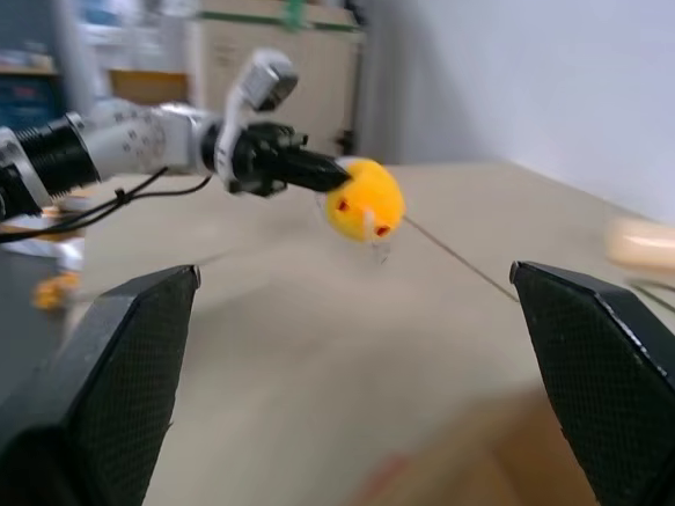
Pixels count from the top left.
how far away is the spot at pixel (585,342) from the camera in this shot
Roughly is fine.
7 cm
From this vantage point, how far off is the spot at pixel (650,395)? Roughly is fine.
6 cm
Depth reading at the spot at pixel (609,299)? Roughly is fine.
7 cm
